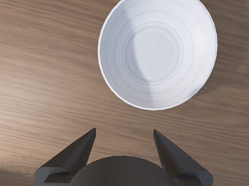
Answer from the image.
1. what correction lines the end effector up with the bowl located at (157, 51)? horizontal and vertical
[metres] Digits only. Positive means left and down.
[-0.054, -0.091]
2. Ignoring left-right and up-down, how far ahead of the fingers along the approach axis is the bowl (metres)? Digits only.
0.105
